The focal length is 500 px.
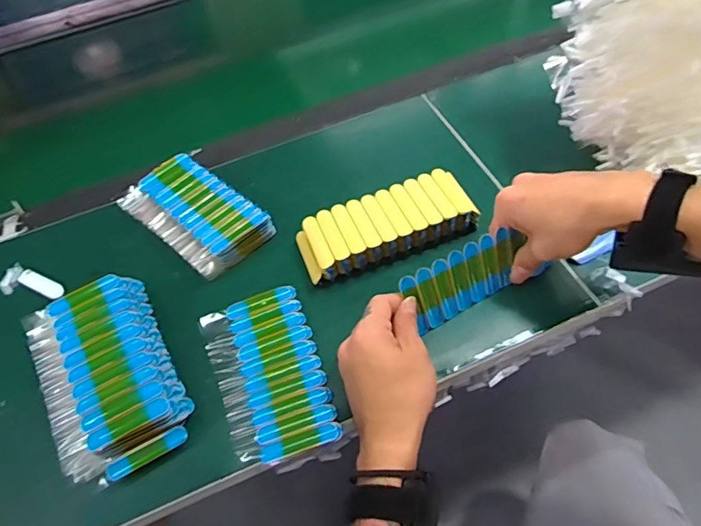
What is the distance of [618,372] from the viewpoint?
3.886 ft

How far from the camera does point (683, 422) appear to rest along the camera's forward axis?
115.0 centimetres

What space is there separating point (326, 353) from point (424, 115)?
0.331m

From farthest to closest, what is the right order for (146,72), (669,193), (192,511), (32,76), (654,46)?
1. (146,72)
2. (32,76)
3. (192,511)
4. (654,46)
5. (669,193)

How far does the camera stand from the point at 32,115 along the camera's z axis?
1.157m

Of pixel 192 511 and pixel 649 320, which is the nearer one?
pixel 192 511

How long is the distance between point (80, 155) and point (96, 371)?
1.043 m

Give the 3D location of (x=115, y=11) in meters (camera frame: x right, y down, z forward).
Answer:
(-0.404, -0.433, 0.876)

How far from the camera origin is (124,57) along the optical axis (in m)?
1.326

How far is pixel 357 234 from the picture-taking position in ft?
1.532

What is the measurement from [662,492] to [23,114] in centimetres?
138.5

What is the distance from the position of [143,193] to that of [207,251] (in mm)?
129

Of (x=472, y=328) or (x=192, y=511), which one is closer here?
(x=472, y=328)

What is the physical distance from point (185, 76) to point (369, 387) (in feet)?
4.474

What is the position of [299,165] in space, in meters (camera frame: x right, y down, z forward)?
(-0.058, -0.113, 0.582)

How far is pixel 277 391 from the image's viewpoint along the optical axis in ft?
1.380

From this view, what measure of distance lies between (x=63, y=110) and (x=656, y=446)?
161.2 centimetres

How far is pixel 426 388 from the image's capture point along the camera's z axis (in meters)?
0.369

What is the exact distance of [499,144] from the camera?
1.878 feet

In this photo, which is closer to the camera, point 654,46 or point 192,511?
point 654,46

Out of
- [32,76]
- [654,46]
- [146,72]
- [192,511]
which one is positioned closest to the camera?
[654,46]

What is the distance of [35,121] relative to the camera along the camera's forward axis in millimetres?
1166

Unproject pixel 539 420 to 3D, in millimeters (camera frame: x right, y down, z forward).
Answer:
(438, 363, 1147)
